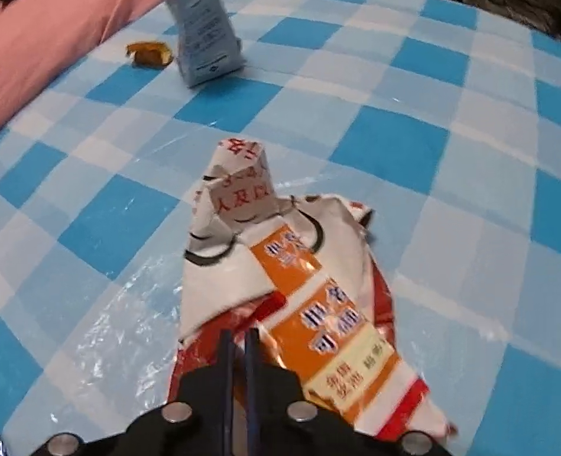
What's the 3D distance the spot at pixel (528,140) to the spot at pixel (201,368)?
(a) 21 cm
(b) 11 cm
(a) 21 cm
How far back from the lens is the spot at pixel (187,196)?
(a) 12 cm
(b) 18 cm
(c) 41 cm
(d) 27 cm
(b) 18 cm
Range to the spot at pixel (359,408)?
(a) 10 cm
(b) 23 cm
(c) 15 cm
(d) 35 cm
(a) 10 cm
